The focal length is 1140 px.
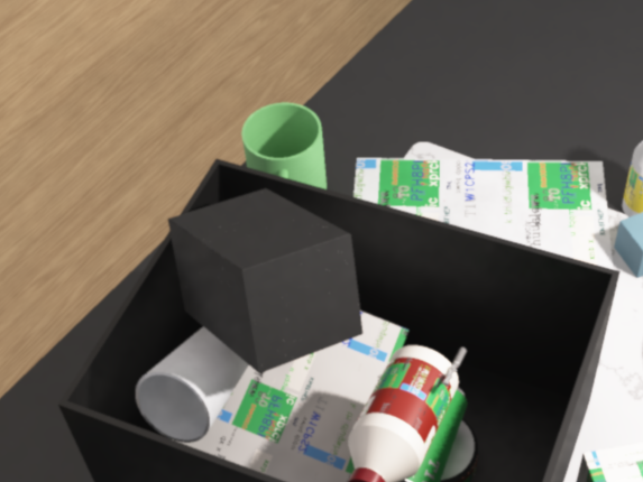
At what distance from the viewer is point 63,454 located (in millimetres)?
1175

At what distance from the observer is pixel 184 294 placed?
106.5 centimetres

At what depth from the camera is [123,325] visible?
40.11 inches

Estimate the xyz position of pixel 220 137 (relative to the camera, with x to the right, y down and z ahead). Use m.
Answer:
(-0.221, -0.227, 2.489)

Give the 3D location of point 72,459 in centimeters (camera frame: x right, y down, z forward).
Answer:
(-25.7, 22.5, 117.1)

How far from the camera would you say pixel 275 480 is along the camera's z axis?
0.898 m

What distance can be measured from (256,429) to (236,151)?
145.0 centimetres

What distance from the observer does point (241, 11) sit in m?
2.752

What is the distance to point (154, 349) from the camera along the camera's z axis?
1.096 m

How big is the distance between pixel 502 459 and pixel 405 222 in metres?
0.265

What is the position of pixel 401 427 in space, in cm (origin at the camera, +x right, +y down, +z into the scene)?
(6.6, 15.5, 94.6)

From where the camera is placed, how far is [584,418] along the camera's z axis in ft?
3.796

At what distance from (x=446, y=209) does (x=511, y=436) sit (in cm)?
31.0

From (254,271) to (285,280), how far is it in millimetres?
31

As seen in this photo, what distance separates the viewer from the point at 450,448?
1.062 meters

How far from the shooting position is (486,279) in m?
1.084
